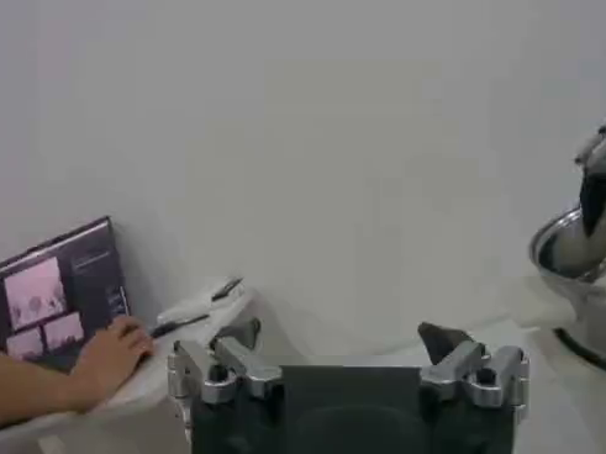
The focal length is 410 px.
far object the point at column 484, row 333 vs the point at column 48, row 258 ... the point at column 48, row 258
farther object (the laptop at column 52, row 290 | the point at column 356, row 184) ... the laptop at column 52, row 290
which nearer the point at column 383, row 146 or the point at column 130, row 158 ... the point at column 383, row 146
the point at column 116, row 338 or the point at column 295, row 98 nearer camera ... the point at column 116, row 338
real distance the laptop at column 52, row 290 to the point at column 295, row 98 ... 25.0 in
straight-line distance the point at column 48, row 258 to the point at column 116, row 338 ... 16.1 in
